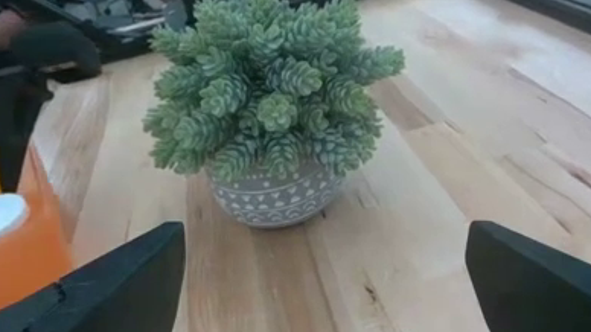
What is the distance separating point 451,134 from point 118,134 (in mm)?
320

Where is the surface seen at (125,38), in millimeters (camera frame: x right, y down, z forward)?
(-246, -184, 698)

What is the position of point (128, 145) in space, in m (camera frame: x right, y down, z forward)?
(-0.161, -0.020, 0.469)

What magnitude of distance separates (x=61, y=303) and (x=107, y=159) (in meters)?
0.413

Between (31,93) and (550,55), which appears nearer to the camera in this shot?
(31,93)

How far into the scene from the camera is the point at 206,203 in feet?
1.206

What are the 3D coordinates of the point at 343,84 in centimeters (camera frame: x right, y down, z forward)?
(2.6, -4.5, 27.1)

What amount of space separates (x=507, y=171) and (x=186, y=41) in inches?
8.87

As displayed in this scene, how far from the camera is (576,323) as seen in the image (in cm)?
7.3

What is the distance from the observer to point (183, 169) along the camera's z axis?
0.284m

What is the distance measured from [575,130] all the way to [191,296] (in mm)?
290

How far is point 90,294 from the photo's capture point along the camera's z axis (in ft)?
0.227

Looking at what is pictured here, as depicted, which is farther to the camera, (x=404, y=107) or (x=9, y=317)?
(x=404, y=107)

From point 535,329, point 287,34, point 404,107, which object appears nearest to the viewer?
point 535,329

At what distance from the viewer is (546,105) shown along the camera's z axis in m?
0.391

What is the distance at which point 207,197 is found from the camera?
37.3 centimetres

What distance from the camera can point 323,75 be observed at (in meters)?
0.270

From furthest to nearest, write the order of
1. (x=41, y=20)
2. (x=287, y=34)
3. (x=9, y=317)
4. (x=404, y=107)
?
(x=41, y=20), (x=404, y=107), (x=287, y=34), (x=9, y=317)

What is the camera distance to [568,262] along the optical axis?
0.272ft

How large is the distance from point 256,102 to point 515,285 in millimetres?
199

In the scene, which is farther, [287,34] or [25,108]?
[25,108]

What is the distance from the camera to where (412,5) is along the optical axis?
650 millimetres

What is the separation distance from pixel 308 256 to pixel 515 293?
0.218 metres
